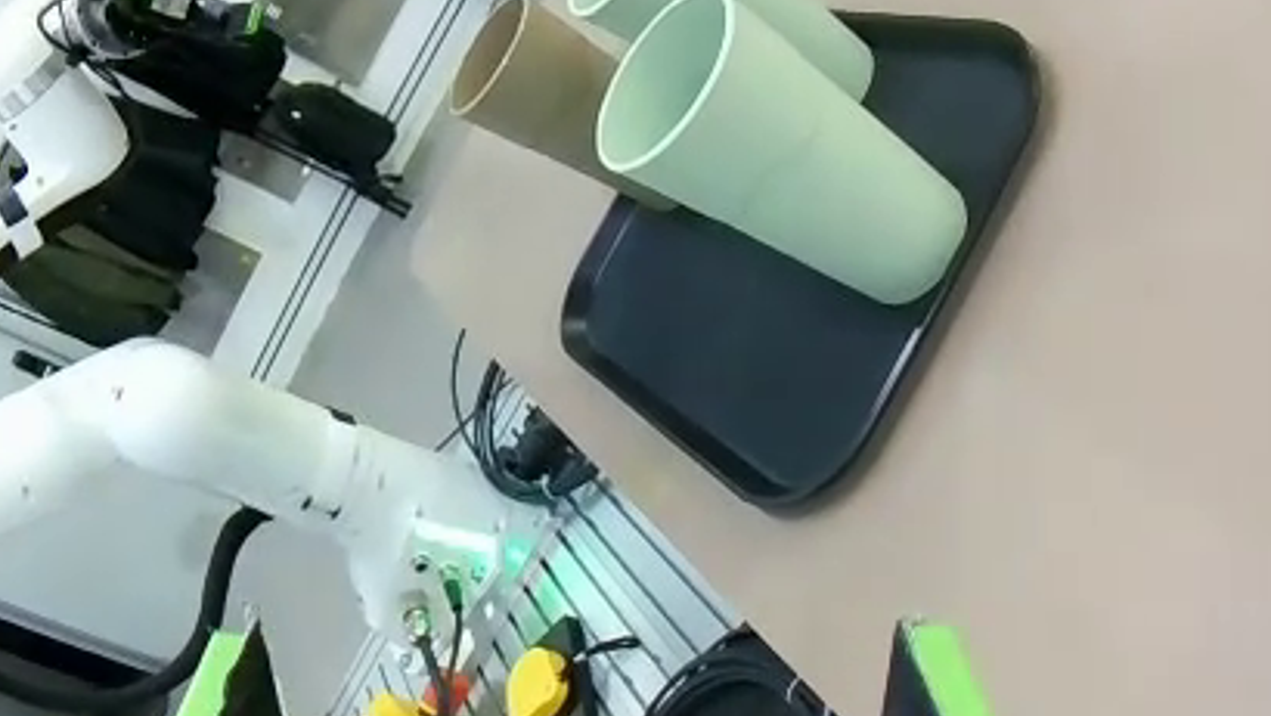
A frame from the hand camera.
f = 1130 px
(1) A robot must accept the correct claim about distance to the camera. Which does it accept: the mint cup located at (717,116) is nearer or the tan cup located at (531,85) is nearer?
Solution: the mint cup is nearer
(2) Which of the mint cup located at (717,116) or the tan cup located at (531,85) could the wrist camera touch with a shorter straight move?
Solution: the mint cup
